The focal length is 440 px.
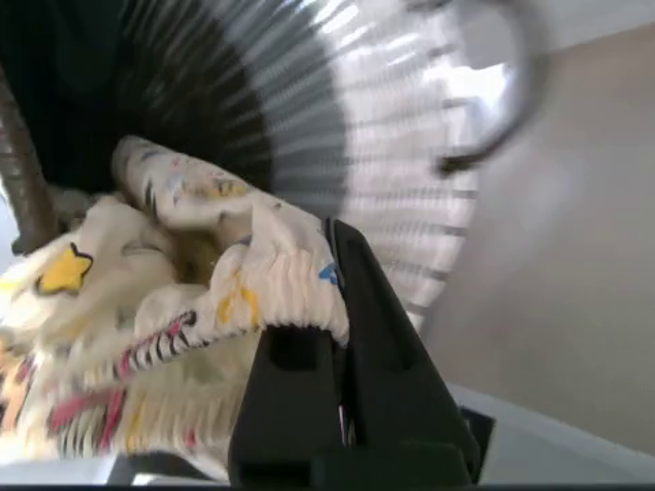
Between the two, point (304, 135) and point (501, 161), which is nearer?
point (304, 135)

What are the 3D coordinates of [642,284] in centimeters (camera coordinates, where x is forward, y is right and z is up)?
(76.5, 51.0, -6.4)

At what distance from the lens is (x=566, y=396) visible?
79.4 centimetres

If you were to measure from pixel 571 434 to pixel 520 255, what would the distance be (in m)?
0.329

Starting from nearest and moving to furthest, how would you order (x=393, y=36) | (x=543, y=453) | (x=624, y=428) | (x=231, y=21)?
1. (x=393, y=36)
2. (x=231, y=21)
3. (x=624, y=428)
4. (x=543, y=453)

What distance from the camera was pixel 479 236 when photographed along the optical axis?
3.235ft

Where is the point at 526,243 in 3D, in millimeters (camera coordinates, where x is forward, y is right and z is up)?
(915, 390, 4)

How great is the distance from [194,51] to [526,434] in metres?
0.944

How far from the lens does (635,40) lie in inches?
34.10

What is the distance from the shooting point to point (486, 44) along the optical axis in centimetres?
89.1

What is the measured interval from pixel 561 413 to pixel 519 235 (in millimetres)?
339

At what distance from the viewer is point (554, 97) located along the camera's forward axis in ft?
3.127

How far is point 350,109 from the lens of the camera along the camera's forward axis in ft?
1.488

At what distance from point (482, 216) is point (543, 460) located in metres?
0.504

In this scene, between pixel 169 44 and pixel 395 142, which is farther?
pixel 169 44

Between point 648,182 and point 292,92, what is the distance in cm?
65.8

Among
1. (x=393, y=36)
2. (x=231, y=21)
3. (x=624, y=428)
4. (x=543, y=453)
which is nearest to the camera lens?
(x=393, y=36)

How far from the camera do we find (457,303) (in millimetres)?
977

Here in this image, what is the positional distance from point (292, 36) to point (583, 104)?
696mm

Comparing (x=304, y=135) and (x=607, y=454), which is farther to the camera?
(x=607, y=454)

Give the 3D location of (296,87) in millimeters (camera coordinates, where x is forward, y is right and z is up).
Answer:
(500, -36, 179)

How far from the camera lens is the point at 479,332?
92.7 centimetres

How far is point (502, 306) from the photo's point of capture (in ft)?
2.993
